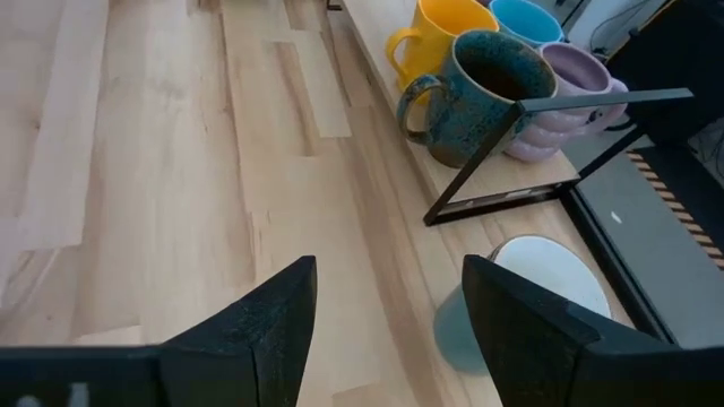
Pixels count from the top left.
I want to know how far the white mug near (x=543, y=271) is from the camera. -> Somewhere near 10.4 inches.
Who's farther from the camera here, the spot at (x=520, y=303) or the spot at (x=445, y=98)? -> The spot at (x=445, y=98) lies farther out.
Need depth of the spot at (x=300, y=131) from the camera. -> Somewhere near 17.1 inches.
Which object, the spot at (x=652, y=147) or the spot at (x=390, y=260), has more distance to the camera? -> The spot at (x=652, y=147) is further away.
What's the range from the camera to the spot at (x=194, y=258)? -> Approximately 12.9 inches.
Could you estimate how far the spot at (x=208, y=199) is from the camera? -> About 14.3 inches.
